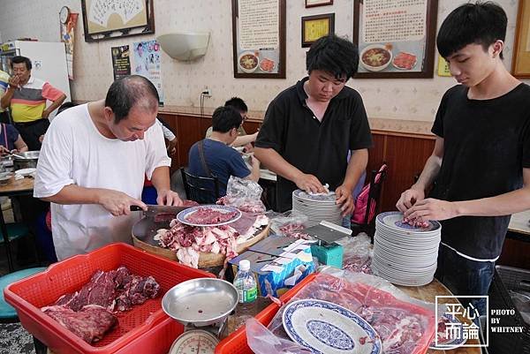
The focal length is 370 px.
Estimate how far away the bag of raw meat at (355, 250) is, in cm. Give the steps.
Opposite edges: (363, 232), (363, 273)
Physical span ≈ 17.7 cm
Apparent span = 273 - 232 = 41 px
Depth = focal length × physical span / apparent span = 370 × 17.7 / 41 = 159.7 cm
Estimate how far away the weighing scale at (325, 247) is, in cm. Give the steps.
Opposite edges: (306, 227), (345, 238)
Physical span ≈ 15.4 cm
Apparent span = √((345 - 306)² + (238 - 227)²) = 41 px
Depth = focal length × physical span / apparent span = 370 × 15.4 / 41 = 139.0 cm
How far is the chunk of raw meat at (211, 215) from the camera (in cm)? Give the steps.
Opposite edges: (186, 215), (237, 215)
Physical span ≈ 21.4 cm
Apparent span = 237 - 186 = 51 px
Depth = focal length × physical span / apparent span = 370 × 21.4 / 51 = 155.3 cm
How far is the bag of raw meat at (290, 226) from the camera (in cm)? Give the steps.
Opposite edges: (269, 223), (308, 223)
Physical span ≈ 18.0 cm
Apparent span = 308 - 269 = 39 px
Depth = focal length × physical span / apparent span = 370 × 18.0 / 39 = 170.8 cm
